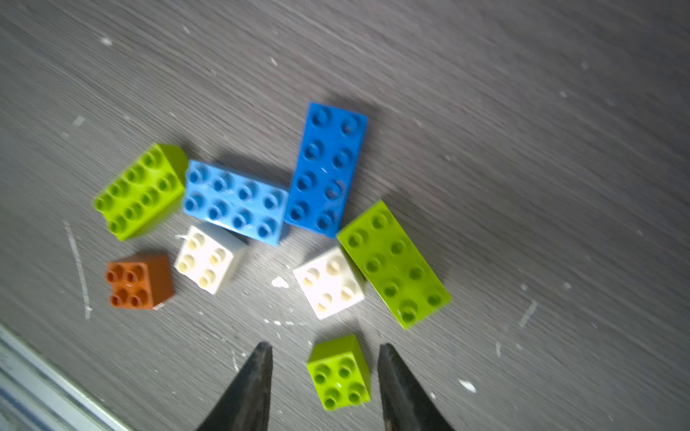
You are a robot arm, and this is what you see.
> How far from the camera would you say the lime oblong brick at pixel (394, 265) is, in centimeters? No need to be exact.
13 centimeters.
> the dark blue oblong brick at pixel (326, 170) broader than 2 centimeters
Yes.
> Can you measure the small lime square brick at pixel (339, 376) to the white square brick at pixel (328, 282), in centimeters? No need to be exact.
5 centimeters.
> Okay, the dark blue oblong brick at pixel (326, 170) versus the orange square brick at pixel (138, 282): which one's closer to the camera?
The dark blue oblong brick.
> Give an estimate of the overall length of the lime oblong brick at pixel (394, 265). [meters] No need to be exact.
0.06 meters.
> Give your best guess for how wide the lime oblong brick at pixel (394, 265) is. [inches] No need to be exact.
1 inch.
